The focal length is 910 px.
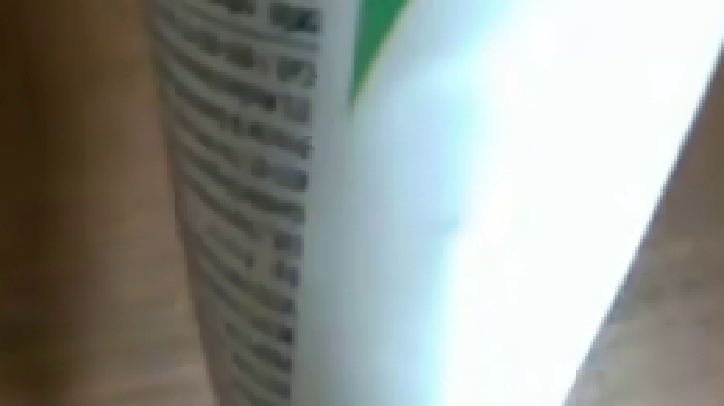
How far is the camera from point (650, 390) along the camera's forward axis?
23.0cm

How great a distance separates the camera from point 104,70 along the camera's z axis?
0.154 meters

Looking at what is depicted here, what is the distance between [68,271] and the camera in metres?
0.163

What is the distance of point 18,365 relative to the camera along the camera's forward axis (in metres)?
0.165

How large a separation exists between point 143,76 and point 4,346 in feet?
0.182

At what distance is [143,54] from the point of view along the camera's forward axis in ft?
0.512

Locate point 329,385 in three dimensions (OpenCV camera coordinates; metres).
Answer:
(-0.002, 0.012, 0.059)

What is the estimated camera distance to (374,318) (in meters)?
0.057

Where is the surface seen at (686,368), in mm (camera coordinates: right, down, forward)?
(83, 42, 232)

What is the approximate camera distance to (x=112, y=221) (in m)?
0.163

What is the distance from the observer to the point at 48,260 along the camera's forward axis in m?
0.161

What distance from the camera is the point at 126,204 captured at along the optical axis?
16.3cm

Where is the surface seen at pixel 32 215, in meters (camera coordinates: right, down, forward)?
(-0.058, 0.002, 0.157)
